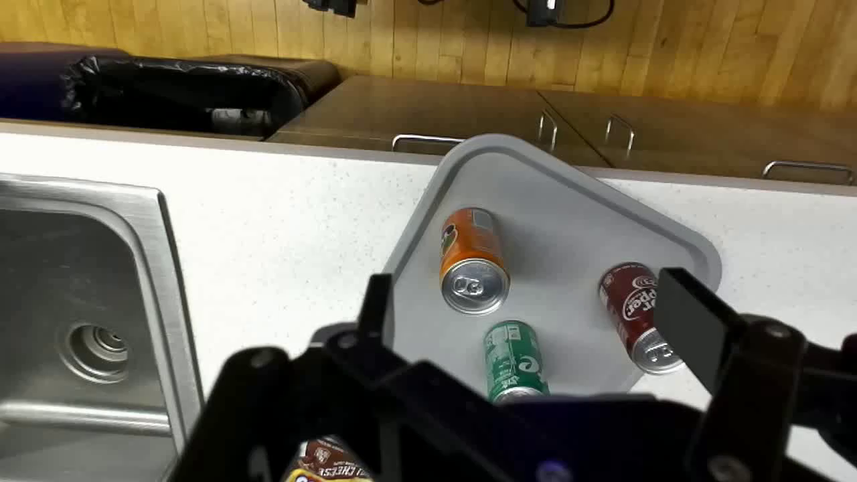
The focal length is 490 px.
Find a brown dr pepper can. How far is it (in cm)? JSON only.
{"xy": [627, 302], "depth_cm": 43.9}
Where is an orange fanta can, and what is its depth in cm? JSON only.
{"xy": [471, 240], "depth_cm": 40.3}
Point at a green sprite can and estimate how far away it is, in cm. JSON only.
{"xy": [513, 358], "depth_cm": 46.4}
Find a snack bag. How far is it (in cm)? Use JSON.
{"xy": [329, 462], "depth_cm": 58.5}
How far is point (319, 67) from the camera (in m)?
1.105
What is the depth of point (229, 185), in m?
0.472
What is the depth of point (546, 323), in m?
0.526
